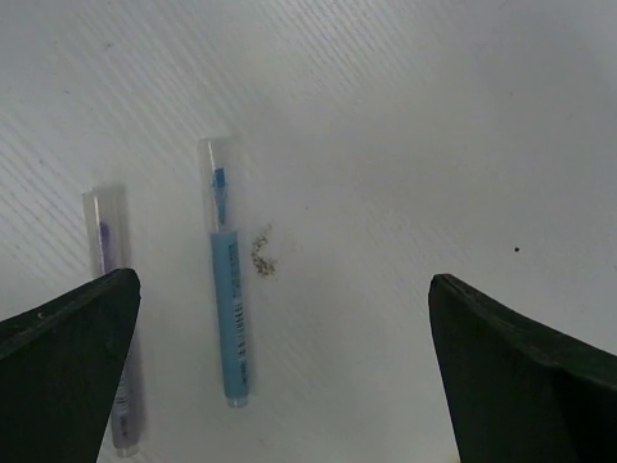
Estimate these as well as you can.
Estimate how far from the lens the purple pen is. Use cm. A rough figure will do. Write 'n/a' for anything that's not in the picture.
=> 23 cm
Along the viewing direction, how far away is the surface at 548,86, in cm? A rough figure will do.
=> 22 cm
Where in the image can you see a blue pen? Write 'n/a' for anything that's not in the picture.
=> 228,306
